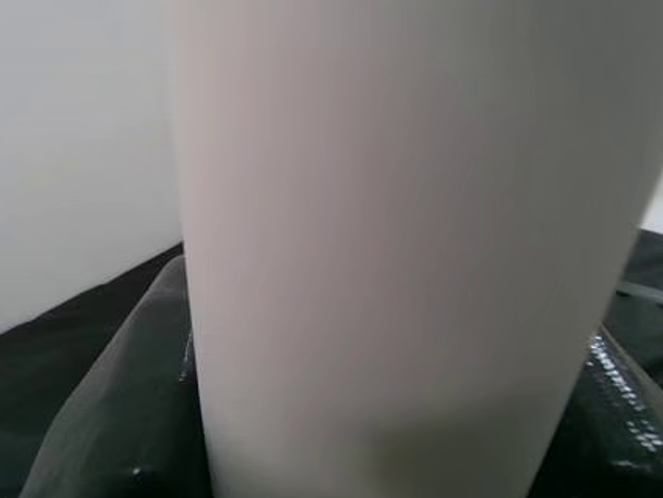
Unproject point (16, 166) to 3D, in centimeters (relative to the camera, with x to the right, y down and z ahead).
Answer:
(-27.0, -7.1, 52.1)

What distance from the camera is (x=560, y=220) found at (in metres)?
0.056

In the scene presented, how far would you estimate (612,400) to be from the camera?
0.063 m

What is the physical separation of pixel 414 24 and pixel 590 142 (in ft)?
0.059

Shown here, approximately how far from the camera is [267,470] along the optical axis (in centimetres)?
5.8

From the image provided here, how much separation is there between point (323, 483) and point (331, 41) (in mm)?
37

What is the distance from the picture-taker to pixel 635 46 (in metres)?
0.048

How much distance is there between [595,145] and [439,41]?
0.016m

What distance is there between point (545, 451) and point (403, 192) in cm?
2.9

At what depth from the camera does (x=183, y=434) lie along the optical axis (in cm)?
5.7

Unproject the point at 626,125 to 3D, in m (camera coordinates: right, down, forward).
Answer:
(0.024, -0.010, 0.053)

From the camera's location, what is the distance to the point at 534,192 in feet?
0.176

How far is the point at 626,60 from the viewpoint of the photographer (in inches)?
1.92

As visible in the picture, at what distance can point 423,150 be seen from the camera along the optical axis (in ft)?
0.168

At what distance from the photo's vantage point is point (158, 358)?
6.3 cm

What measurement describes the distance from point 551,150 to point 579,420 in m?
0.026

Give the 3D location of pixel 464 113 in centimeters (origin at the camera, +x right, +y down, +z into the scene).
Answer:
(1.0, -1.1, 5.0)
